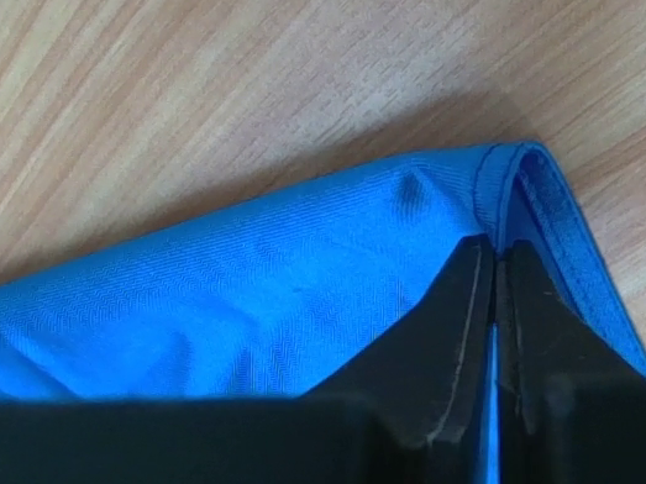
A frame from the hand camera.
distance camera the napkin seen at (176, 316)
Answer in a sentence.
The depth of the napkin seen at (176, 316) is 20.0 centimetres.

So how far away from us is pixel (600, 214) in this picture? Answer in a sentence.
Measured from the camera, pixel (600, 214) is 14.8 centimetres away.

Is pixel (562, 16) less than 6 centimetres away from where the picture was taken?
Nope.

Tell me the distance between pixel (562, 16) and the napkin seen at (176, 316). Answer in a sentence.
The Euclidean distance from pixel (562, 16) to the napkin seen at (176, 316) measures 11.6 centimetres.

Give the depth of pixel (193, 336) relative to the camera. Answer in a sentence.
Pixel (193, 336) is at a depth of 20.4 centimetres.

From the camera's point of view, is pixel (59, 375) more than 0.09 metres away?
Yep.

